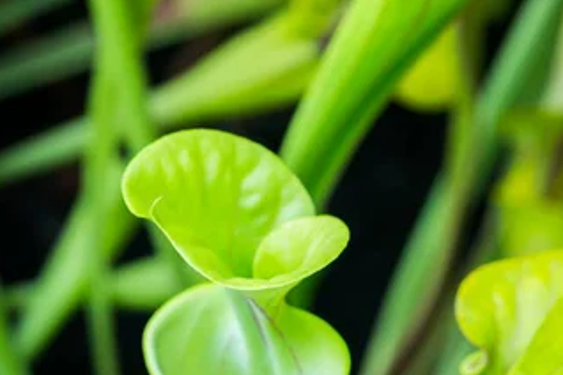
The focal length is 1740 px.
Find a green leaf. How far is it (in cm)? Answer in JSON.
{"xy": [232, 211], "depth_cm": 49.9}
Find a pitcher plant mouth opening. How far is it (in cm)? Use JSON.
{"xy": [243, 359], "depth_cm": 51.7}
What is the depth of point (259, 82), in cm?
87.4
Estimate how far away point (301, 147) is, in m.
0.567
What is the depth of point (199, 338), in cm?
51.7
